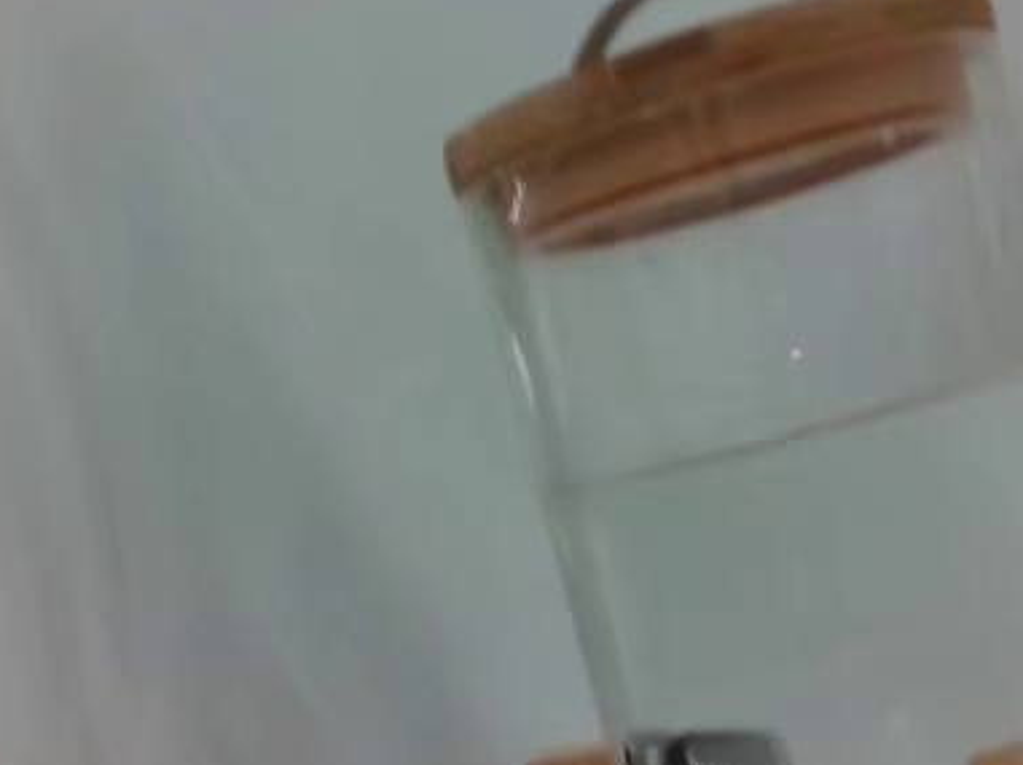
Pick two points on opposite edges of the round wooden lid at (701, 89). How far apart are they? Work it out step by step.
Actual span ~ 14.2 cm
Edges: (448, 157), (992, 11)
Span in the image = sqrt((992 - 448)**2 + (157 - 11)**2) = 563 px
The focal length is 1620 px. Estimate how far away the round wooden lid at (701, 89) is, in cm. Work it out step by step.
Depth = focal length * actual span / span in the image = 1620 * 14.2 / 563 = 40.9 cm
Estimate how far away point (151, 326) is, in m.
1.107
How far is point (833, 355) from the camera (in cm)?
39.8
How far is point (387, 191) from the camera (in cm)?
87.2
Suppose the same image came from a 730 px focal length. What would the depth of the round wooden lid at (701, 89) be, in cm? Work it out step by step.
Depth = focal length * actual span / span in the image = 730 * 14.2 / 563 = 18.4 cm
